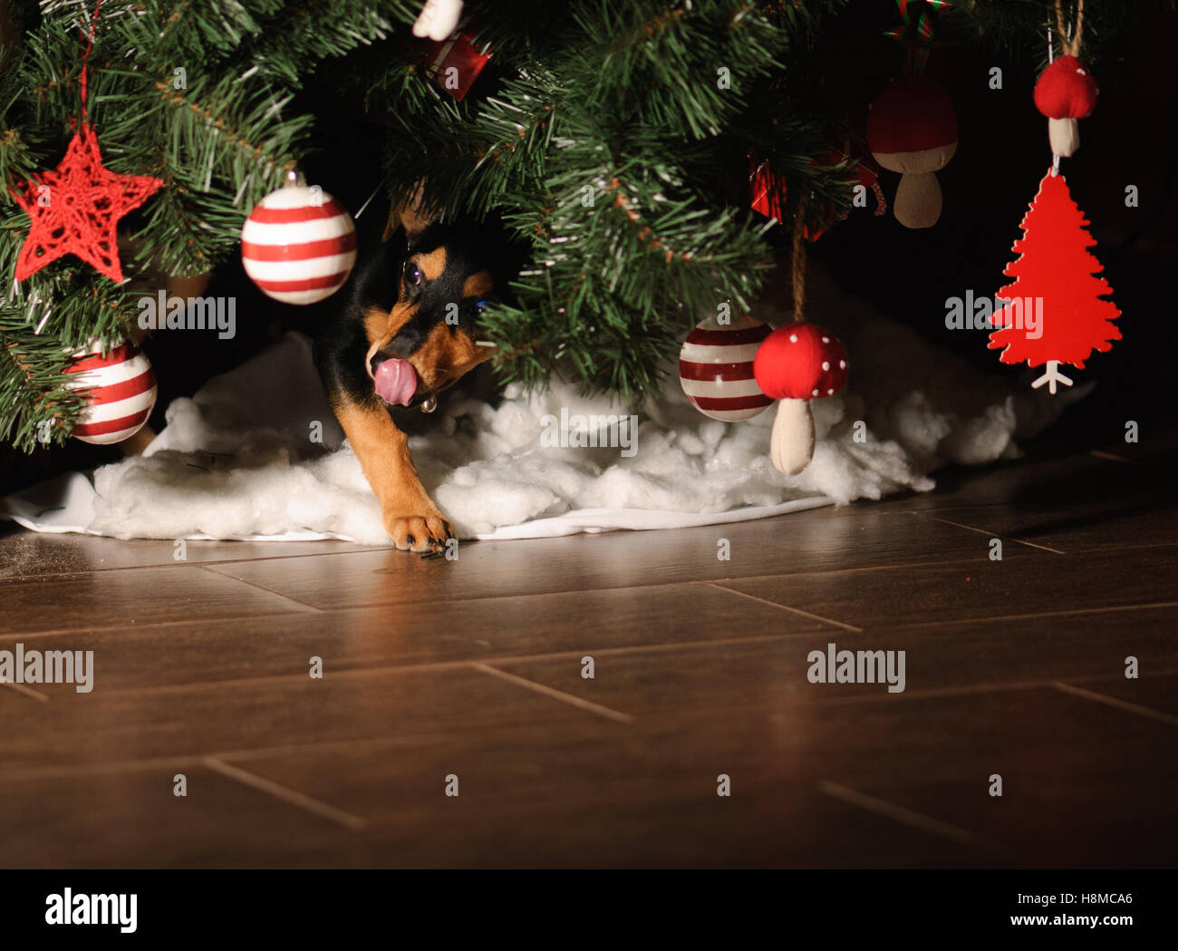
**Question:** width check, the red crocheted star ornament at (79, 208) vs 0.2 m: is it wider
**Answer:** Nope.

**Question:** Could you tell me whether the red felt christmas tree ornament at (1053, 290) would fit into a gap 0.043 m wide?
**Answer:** Nope.

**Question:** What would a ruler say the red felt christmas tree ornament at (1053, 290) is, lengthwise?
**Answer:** That's around 0.15 m.

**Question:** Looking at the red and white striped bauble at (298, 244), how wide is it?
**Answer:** 0.08 m

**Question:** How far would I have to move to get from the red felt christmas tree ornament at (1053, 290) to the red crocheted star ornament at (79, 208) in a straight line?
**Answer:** Estimated: 0.67 m.

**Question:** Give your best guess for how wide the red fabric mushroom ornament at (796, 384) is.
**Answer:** Around 0.06 m across.

